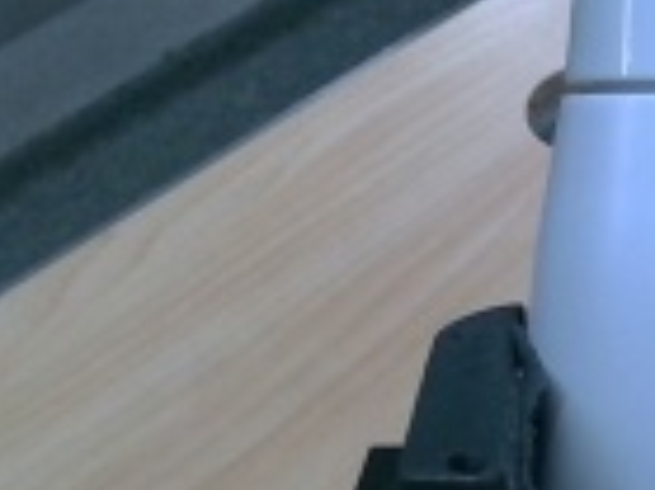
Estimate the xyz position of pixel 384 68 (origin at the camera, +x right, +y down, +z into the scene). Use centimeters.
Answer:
(2.6, -7.5, 45.2)

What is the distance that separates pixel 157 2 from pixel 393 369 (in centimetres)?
130.8

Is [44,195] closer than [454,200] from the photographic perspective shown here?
No

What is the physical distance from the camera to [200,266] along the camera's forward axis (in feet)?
1.348

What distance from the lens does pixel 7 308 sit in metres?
0.425

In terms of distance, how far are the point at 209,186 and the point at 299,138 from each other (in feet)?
0.134

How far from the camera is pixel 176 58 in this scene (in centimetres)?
150.8

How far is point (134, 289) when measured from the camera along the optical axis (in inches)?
16.25

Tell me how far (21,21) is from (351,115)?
1302 millimetres

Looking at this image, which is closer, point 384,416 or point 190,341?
point 384,416

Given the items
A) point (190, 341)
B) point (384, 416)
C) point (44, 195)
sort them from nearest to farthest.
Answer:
point (384, 416) → point (190, 341) → point (44, 195)

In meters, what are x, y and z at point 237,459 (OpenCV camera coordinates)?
(-0.029, 0.072, 0.353)

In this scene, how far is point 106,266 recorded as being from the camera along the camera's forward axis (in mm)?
425

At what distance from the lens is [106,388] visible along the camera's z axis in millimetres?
388

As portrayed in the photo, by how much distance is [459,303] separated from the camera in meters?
0.365

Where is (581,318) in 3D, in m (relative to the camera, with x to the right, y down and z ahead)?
(0.022, 0.006, 0.088)

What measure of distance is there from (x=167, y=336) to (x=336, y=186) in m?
0.087

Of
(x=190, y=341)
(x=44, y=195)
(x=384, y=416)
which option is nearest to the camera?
(x=384, y=416)

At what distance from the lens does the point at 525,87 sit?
1.385ft

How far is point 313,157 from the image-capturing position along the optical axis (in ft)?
1.410

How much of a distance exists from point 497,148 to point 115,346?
162 mm

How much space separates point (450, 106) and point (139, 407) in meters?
0.170

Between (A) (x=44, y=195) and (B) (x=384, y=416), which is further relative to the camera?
(A) (x=44, y=195)
